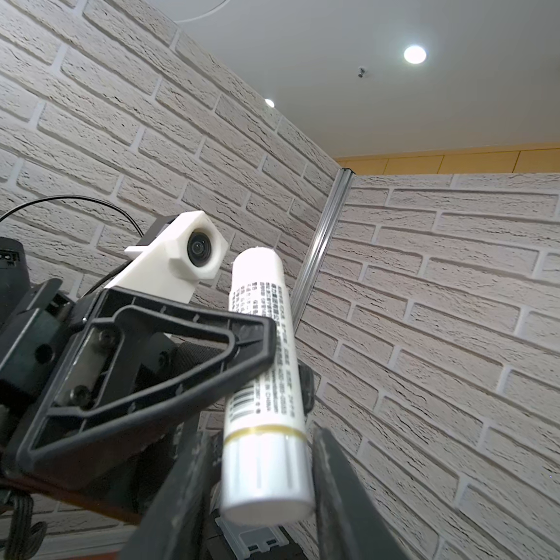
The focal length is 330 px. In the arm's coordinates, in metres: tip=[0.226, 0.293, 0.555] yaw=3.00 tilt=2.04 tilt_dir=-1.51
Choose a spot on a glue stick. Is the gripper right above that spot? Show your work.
Glue stick: at (268, 496)
Spot straight below the gripper: (265, 449)
Gap right in the picture ≈ 0.002 m
Gap up in the picture ≈ -0.014 m
Picture right, in the arm's axes = (cos(yaw), sin(yaw)) = (cos(3.00), sin(3.00)) = (-0.990, 0.141)
Picture up, in the arm's axes = (-sin(yaw), cos(yaw)) = (-0.141, -0.990)
Move = gap right × picture right + gap up × picture up = 0.002 × (-0.990, 0.141) + (-0.014) × (-0.141, -0.990) = (0.000, 0.014) m
Target = tip + move = (0.226, 0.293) + (0.000, 0.014) = (0.226, 0.307) m
Length of the move = √(0.000² + 0.014²) = 0.014 m
Lined up (within 0.02 m)? 0.014 < 0.02, so yes
